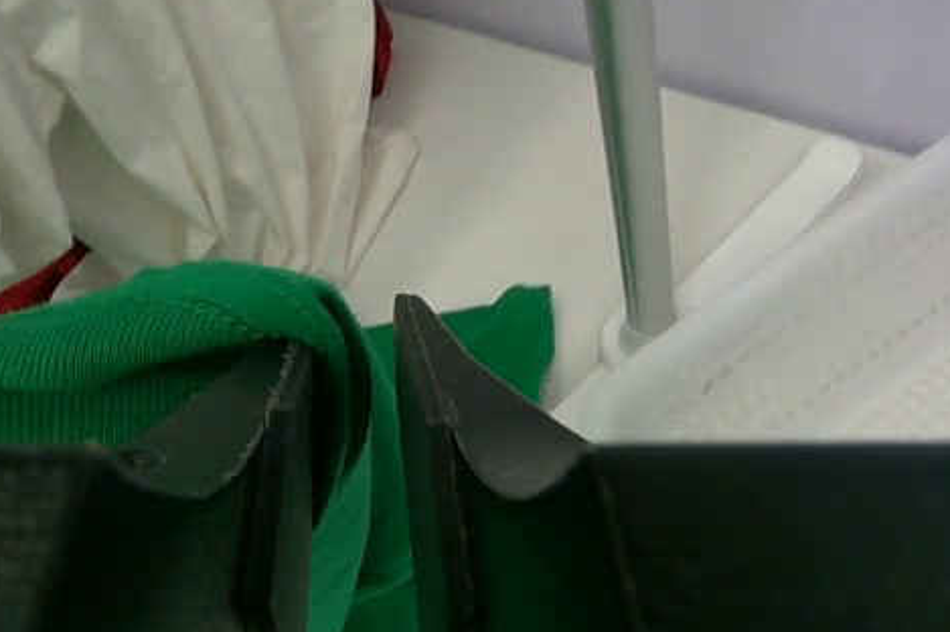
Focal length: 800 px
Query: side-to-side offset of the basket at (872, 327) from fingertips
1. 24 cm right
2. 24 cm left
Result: 1
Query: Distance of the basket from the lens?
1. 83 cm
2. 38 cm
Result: 2
